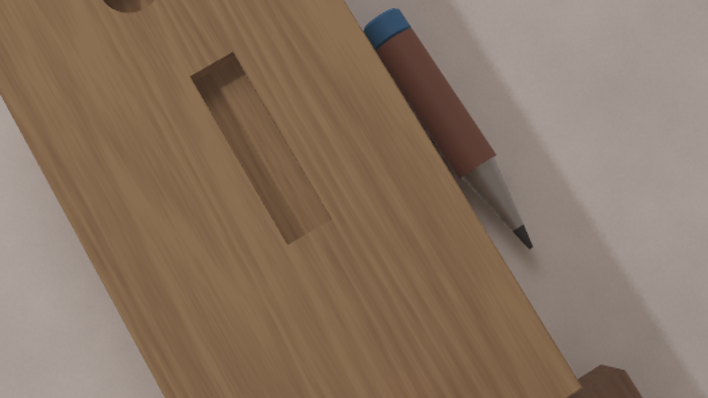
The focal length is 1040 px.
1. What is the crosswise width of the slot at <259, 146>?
15 mm
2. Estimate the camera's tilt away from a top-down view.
6 degrees
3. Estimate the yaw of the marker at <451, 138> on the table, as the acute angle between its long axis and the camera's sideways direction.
57 degrees
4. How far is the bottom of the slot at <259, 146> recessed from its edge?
8 mm
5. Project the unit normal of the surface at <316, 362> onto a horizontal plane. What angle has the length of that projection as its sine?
0 degrees
